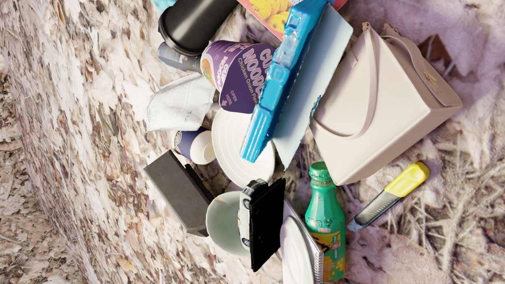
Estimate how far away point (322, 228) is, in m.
0.593
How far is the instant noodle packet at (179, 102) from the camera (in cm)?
83.9
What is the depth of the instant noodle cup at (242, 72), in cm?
64.9
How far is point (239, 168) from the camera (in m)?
0.688
